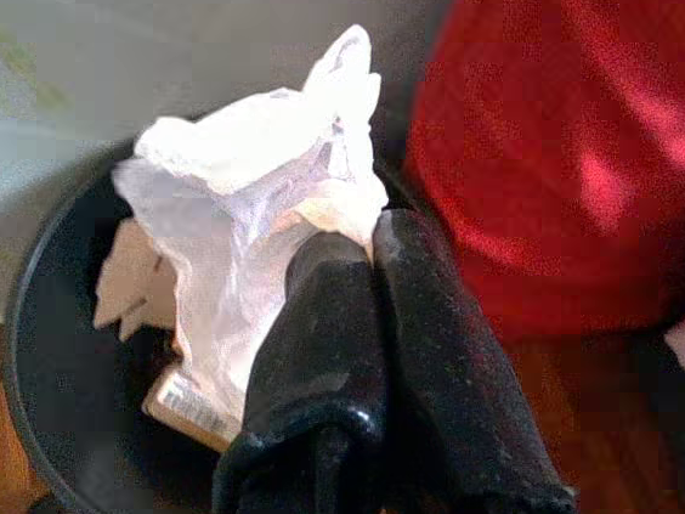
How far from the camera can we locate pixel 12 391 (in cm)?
31.7

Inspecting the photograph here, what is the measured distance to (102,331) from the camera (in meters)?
0.417

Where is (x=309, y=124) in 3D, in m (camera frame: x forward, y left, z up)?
(0.103, 0.007, 0.028)

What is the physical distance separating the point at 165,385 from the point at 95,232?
0.442ft

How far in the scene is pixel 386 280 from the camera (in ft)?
0.229

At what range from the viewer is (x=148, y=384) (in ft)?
1.447

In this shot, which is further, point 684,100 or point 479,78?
point 479,78

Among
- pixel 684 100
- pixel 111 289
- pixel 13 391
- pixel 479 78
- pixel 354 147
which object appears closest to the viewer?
pixel 354 147

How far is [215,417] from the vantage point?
409mm

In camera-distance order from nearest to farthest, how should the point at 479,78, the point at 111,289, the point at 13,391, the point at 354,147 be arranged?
the point at 354,147 < the point at 479,78 < the point at 13,391 < the point at 111,289

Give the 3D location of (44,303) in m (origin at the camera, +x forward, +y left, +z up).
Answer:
(0.353, 0.214, -0.033)

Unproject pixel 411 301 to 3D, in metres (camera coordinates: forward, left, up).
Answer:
(0.063, -0.009, -0.006)

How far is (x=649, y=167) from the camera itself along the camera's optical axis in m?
0.226

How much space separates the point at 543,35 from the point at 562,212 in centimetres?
11.4

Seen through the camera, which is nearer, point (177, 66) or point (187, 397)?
point (177, 66)

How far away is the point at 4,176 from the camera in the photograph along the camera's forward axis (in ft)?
1.117

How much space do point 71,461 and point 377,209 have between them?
1.105 feet

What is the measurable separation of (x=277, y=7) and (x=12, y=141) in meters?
0.189

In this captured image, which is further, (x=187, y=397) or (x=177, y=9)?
(x=187, y=397)

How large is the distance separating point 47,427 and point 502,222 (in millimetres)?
331

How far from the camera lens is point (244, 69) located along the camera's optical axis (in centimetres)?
32.0

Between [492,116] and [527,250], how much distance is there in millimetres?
114

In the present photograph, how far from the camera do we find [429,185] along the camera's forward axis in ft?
1.072
